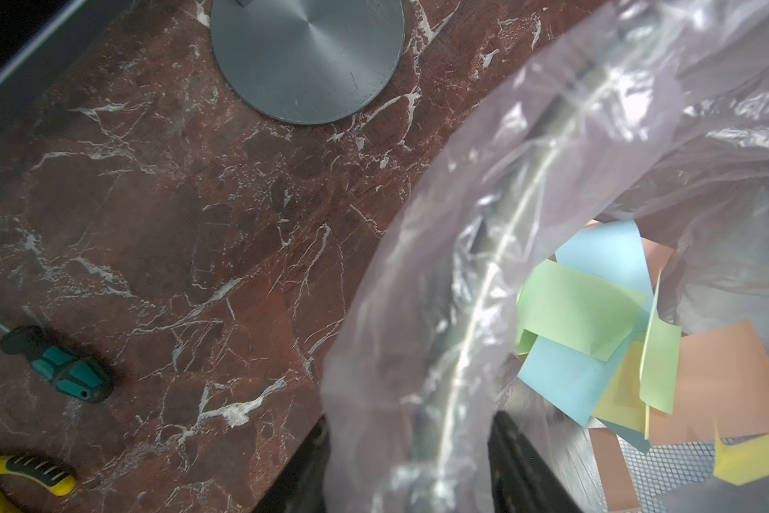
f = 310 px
Q: Estimate the straight-line distance from the gripper tips to the green-handled screwdriver. [metres]
A: 0.369 metres.
